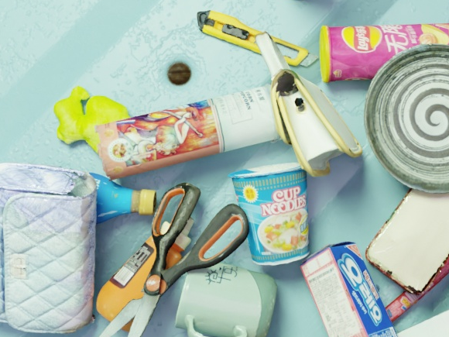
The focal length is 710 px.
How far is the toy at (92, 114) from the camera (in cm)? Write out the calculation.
Edges: (108, 97), (64, 143)
True span across the line of sight ~ 7.9 cm
Apparent span = sqrt((108 - 64)**2 + (143 - 97)**2) = 64 px
Depth = focal length * true span / apparent span = 710 * 7.9 / 64 = 87.6 cm
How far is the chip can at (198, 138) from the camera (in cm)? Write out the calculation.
Edges: (98, 154), (273, 112)
True span across the line of sight ~ 21.6 cm
Apparent span = sqrt((273 - 98)**2 + (154 - 112)**2) = 180 px
Depth = focal length * true span / apparent span = 710 * 21.6 / 180 = 85.2 cm
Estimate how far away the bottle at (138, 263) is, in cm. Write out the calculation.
Edges: (97, 311), (193, 221)
True span across the line of sight ~ 15.8 cm
Apparent span = sqrt((193 - 97)**2 + (311 - 221)**2) = 132 px
Depth = focal length * true span / apparent span = 710 * 15.8 / 132 = 85.0 cm
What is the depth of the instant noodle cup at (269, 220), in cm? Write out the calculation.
Edges: (268, 165), (268, 265)
True span across the line of sight ~ 12.1 cm
Apparent span = 265 - 165 = 100 px
Depth = focal length * true span / apparent span = 710 * 12.1 / 100 = 85.9 cm
